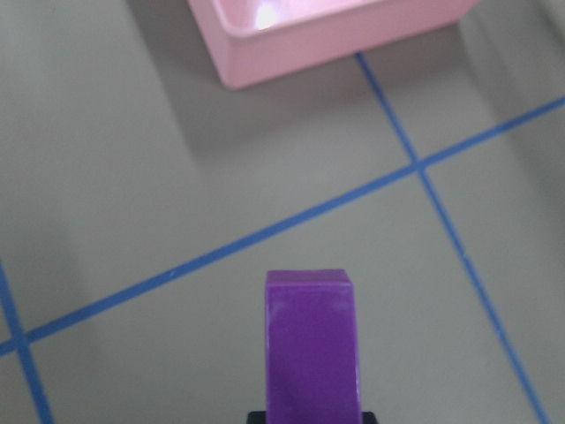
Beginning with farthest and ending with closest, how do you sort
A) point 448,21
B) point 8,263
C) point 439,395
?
point 448,21, point 439,395, point 8,263

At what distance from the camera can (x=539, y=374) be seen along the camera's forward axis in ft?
1.34

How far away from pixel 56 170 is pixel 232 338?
0.716 ft

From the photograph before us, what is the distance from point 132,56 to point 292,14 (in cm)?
17.6

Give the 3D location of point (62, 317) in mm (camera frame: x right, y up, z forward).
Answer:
(-183, -86, 341)

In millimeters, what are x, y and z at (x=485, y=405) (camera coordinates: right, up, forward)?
(194, -183, 391)

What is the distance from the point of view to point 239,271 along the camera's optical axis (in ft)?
1.24

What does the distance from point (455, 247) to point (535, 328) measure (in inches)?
4.54

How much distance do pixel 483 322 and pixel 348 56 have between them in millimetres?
313

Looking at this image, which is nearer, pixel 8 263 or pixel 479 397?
pixel 8 263

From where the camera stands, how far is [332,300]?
5.50 inches

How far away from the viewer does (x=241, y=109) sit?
0.42m

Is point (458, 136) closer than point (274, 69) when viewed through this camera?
No

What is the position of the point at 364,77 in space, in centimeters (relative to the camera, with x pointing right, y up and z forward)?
(8.9, 15.1, 45.2)

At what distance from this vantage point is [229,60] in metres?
0.36

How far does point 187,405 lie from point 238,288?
10.5cm

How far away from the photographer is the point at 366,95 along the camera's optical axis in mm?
447

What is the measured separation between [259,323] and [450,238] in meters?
0.21

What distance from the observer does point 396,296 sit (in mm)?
400

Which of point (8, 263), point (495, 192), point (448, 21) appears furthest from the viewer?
point (448, 21)

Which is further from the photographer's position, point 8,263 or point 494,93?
point 494,93

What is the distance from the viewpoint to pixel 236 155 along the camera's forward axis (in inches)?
15.89

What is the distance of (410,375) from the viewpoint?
1.261ft
